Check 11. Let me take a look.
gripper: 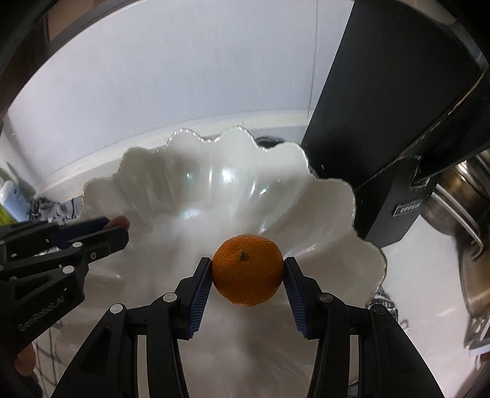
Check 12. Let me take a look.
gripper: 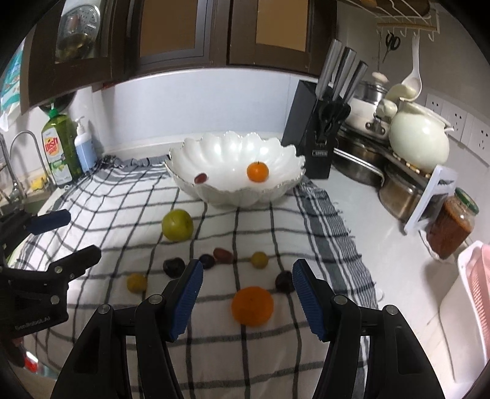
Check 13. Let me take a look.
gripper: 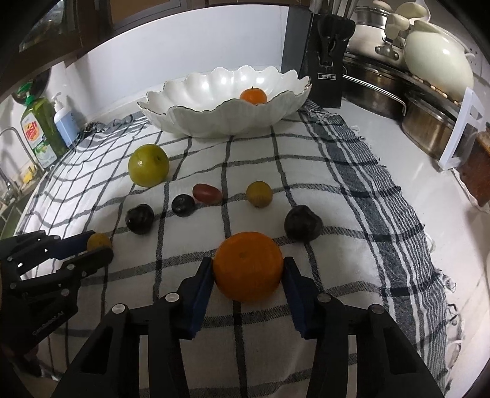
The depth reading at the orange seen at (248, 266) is ten centimetres.
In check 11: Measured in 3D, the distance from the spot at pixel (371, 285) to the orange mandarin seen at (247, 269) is eight centimetres.
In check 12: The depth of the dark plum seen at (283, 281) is twenty-one centimetres.
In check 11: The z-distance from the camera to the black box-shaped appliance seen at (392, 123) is eight centimetres.
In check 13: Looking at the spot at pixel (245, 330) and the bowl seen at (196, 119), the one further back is the bowl seen at (196, 119).
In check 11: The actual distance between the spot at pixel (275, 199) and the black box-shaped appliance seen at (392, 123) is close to twelve centimetres.
